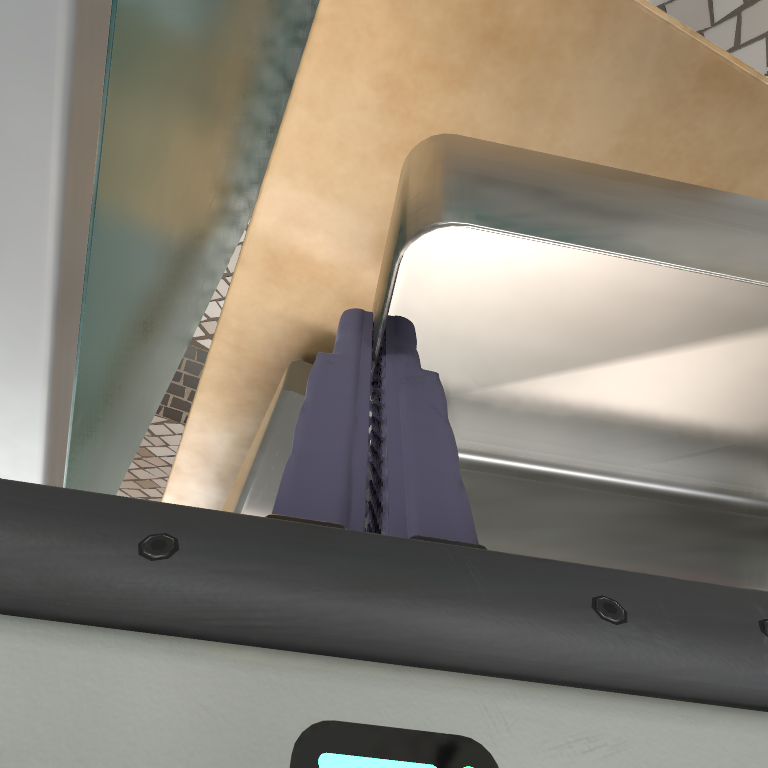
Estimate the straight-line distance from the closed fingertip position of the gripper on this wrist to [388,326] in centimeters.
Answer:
1.8

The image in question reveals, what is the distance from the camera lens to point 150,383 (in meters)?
0.561

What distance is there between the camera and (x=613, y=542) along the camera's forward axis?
274mm

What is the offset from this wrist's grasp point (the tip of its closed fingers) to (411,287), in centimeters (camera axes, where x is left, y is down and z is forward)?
(-1.5, -2.4, 1.9)

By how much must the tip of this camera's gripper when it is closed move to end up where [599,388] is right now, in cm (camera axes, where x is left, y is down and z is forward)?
(-10.3, 1.7, 5.2)

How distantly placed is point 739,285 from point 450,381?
0.121 m

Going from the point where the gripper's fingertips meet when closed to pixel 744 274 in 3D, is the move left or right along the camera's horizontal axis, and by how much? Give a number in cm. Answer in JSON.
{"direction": "right", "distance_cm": 9.7}

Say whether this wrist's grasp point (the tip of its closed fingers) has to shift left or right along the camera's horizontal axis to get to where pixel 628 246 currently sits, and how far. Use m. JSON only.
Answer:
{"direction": "right", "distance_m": 0.067}

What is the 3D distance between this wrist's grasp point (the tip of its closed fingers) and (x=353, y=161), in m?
0.115

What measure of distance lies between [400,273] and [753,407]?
0.178 meters

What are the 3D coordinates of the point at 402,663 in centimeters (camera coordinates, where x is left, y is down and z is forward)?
(-0.2, 3.1, 6.4)

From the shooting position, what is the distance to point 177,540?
0.233 feet

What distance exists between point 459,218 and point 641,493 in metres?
0.222

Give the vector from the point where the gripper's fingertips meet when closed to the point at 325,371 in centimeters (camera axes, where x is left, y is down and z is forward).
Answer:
(1.1, 1.2, -5.9)

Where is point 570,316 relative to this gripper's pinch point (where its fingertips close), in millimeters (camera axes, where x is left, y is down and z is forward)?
(-81, -13, 25)

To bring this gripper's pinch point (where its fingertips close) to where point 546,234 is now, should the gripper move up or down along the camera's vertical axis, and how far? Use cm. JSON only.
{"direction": "up", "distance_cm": 2.2}

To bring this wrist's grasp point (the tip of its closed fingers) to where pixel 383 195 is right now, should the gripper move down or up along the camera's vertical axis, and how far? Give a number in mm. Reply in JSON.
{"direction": "up", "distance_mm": 80}

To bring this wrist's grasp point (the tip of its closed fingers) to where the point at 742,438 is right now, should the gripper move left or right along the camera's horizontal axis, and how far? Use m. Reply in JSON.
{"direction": "right", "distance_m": 0.180}

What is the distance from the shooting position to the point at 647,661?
68 mm

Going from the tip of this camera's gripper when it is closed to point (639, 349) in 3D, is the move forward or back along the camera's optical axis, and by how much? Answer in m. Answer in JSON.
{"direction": "forward", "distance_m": 0.035}
